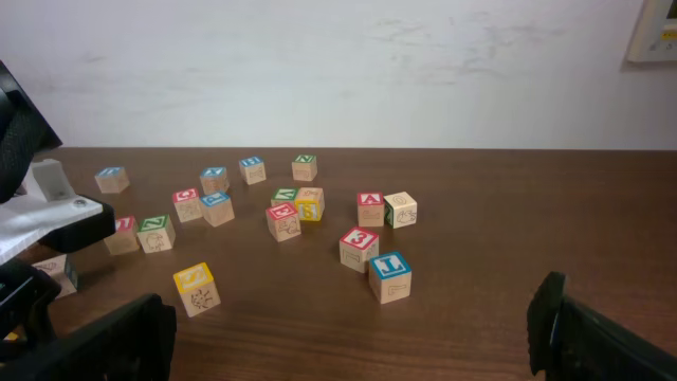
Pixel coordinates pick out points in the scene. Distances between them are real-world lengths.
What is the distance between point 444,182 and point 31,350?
1.562 feet

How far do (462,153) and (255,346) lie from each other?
455 millimetres

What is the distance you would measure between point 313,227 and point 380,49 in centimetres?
30.7

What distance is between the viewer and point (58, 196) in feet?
0.836

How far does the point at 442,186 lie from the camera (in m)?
0.491

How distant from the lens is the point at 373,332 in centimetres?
28.7

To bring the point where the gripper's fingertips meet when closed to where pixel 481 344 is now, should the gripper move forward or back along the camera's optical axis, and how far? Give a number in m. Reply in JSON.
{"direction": "forward", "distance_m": 0.176}

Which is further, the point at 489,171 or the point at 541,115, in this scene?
the point at 541,115

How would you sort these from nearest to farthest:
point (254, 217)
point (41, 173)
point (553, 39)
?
point (41, 173), point (254, 217), point (553, 39)

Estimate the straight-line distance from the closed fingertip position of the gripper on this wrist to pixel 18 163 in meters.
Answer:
0.195

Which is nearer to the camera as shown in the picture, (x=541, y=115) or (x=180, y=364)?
(x=180, y=364)

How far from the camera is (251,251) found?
1.272ft

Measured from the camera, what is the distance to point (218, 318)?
1.010 feet

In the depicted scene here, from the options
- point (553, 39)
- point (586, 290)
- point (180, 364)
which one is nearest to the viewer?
point (180, 364)

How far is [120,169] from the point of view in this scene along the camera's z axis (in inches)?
20.82

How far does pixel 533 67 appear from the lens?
1.714 feet

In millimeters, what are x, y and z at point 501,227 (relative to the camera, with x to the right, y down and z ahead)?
(196, 44, 403)

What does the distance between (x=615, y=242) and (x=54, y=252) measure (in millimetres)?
640

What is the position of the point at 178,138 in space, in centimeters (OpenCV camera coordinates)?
(-30.6, -10.0, 66.7)

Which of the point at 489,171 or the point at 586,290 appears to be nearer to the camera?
the point at 586,290

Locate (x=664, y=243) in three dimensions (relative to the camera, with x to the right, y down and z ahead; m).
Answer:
(0.351, 0.058, 0.363)

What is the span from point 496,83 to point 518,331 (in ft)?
1.316

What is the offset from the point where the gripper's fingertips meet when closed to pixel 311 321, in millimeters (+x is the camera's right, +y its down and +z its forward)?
(-21, 80, 205)

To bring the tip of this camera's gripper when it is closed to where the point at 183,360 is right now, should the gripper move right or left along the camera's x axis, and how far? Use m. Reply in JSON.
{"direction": "left", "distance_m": 0.121}

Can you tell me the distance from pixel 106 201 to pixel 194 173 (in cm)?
13.2

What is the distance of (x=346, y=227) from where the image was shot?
1.374 ft

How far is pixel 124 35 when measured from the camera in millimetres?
581
